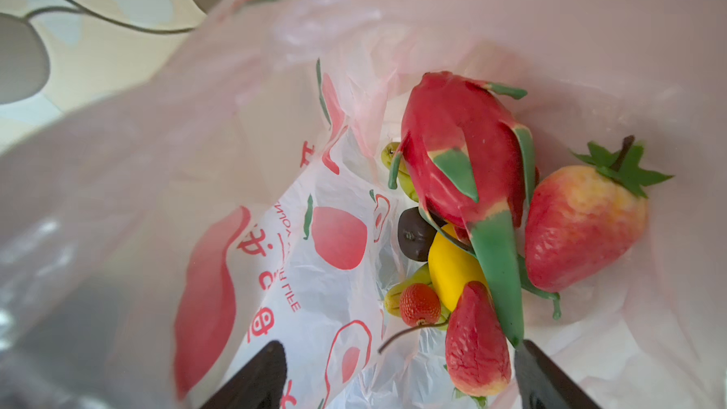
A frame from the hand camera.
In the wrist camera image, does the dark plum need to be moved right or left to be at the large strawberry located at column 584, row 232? right
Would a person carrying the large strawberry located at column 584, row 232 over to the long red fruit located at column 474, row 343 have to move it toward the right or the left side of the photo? left
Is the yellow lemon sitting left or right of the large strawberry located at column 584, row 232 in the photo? left
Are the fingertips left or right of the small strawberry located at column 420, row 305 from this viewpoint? left
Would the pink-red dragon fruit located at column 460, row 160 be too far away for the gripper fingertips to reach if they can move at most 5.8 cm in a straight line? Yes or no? yes
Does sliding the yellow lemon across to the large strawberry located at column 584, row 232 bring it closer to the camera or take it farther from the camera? closer
